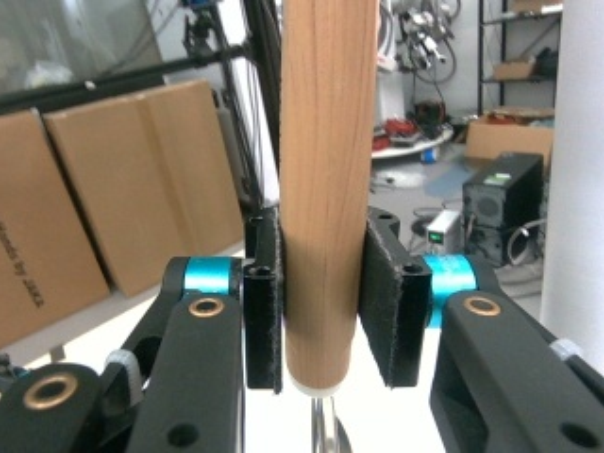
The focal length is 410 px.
<question>Please report the distance between the lens and the spot at pixel (287, 172). (Unit: feet) Return JSON.</question>
<answer>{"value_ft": 0.3}</answer>
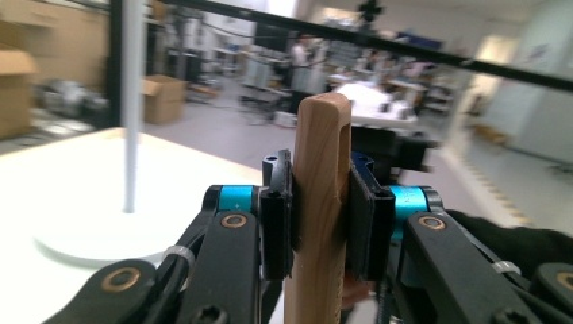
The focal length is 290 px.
<question>Please report the distance between the lens and the spot at pixel (73, 251). (Unit: feet) Return JSON.</question>
<answer>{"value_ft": 1.1}</answer>
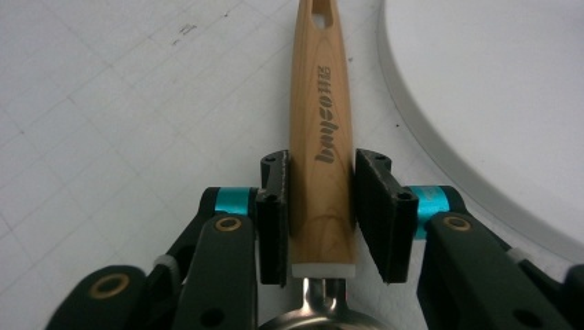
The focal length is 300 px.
<question>Please report the distance between the lens and the spot at pixel (245, 85). (Unit: feet) Return JSON.</question>
<answer>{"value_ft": 0.4}</answer>
